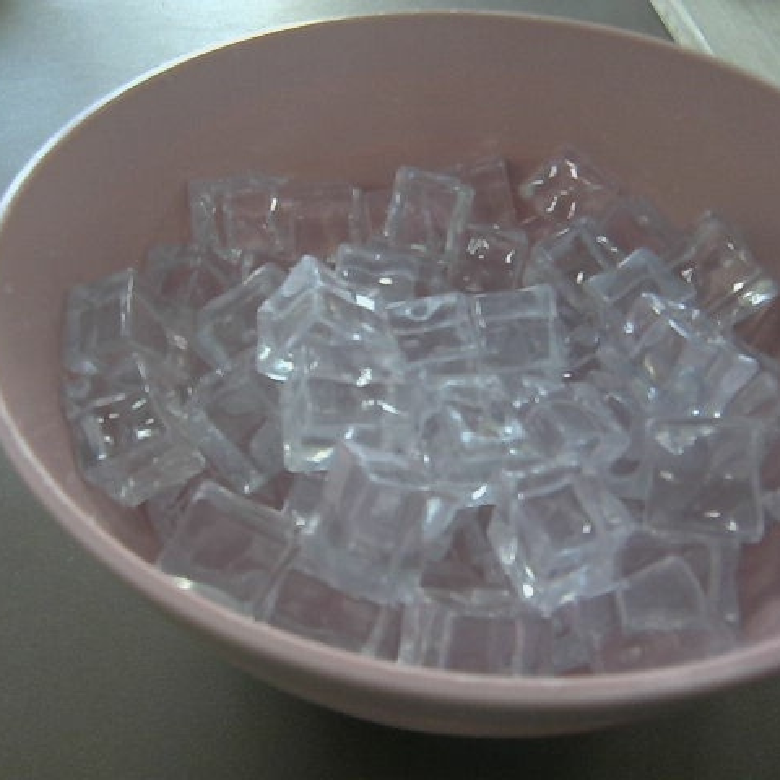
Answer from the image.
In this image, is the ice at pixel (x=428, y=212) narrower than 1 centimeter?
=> no
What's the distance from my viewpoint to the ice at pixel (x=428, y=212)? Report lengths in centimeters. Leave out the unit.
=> 23
